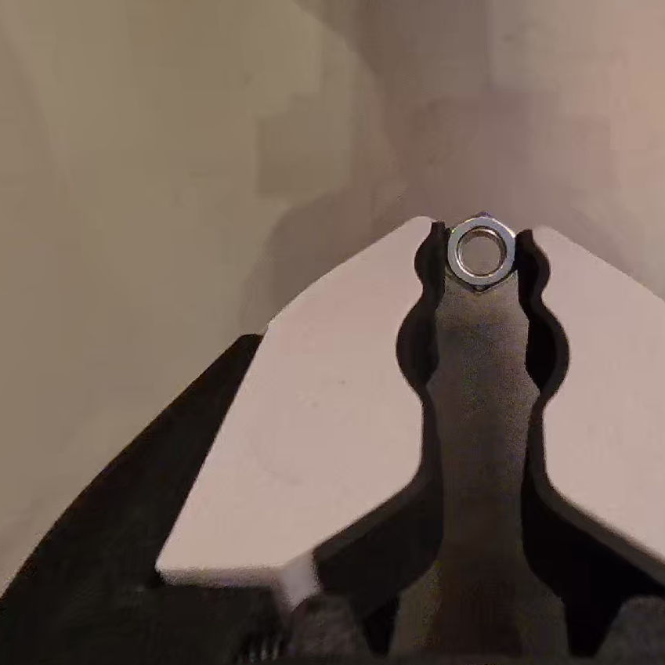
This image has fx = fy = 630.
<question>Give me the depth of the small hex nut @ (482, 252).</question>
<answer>14.0 centimeters</answer>
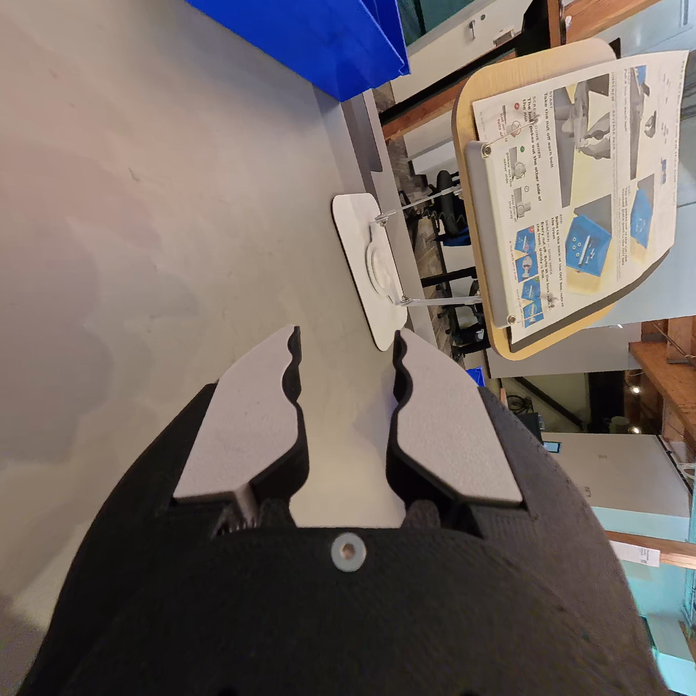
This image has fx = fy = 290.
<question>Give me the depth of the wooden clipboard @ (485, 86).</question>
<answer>30.4 centimeters</answer>
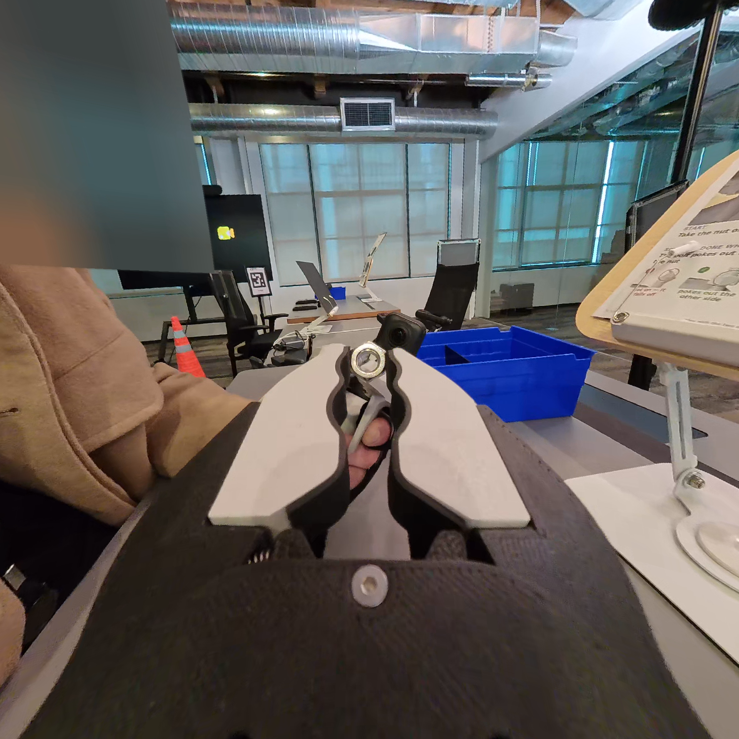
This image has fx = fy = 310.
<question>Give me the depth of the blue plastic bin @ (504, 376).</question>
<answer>42.2 centimeters</answer>
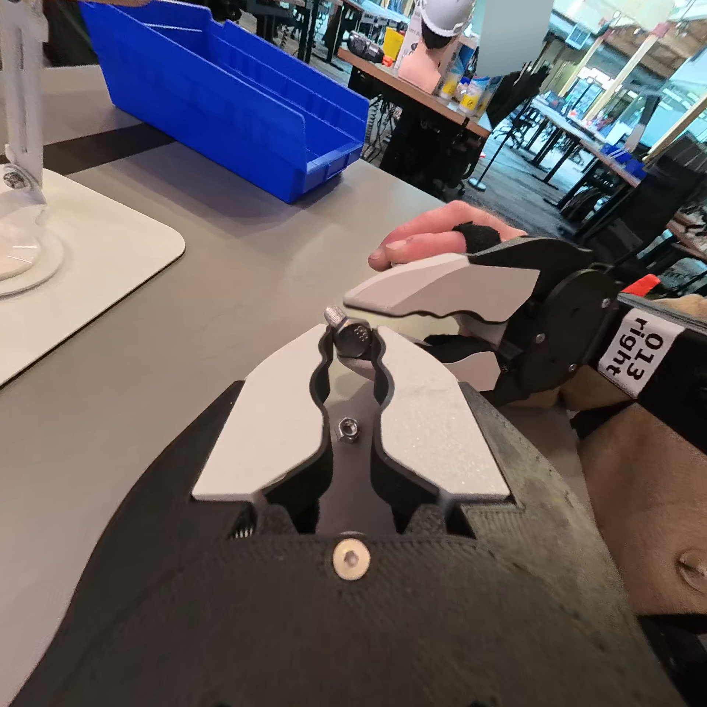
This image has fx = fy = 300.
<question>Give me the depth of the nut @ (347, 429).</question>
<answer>22.8 centimeters</answer>
